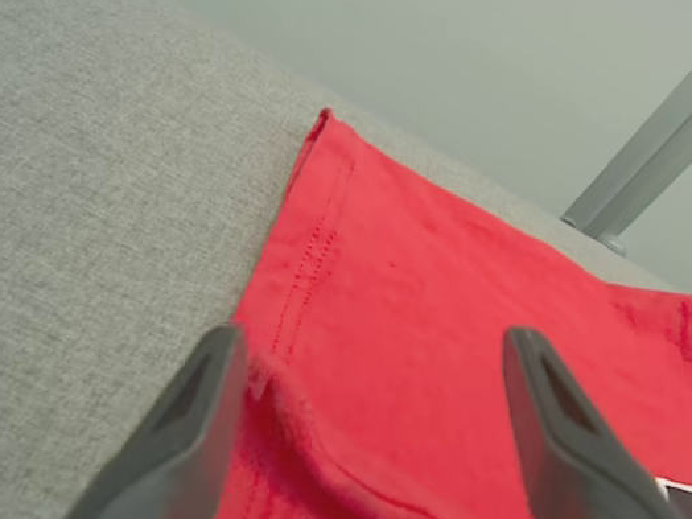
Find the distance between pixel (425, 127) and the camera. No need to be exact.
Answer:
0.60 metres.
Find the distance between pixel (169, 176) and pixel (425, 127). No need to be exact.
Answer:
0.43 metres.
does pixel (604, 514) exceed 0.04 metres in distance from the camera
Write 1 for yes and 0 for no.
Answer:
1
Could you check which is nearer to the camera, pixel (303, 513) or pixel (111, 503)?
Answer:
Pixel (111, 503).
